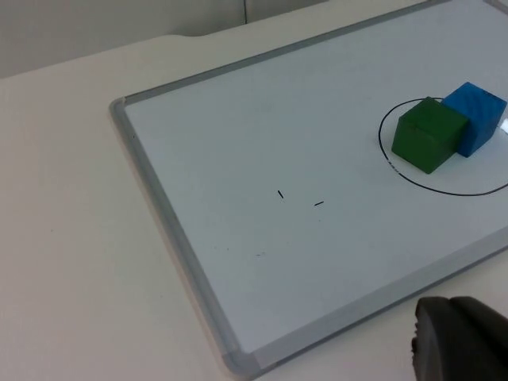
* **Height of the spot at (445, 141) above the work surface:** 45mm
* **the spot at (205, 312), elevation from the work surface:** 0mm
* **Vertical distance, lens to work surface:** 381mm
